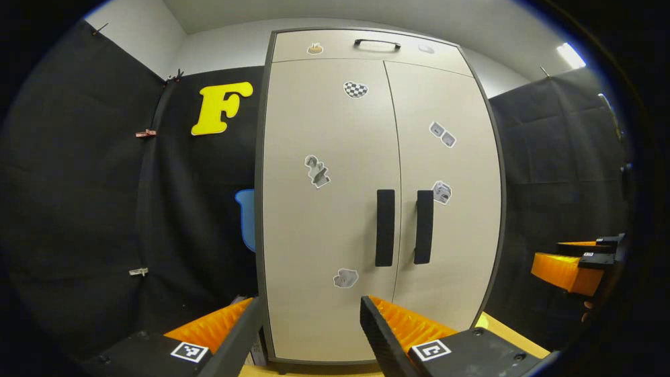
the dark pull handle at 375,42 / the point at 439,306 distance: 688mm
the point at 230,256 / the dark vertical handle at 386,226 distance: 769mm
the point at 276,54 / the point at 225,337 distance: 576mm
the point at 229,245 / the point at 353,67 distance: 864mm
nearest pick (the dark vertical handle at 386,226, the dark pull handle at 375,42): the dark vertical handle
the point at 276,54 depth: 412mm
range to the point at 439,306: 336mm
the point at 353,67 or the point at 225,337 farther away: the point at 353,67
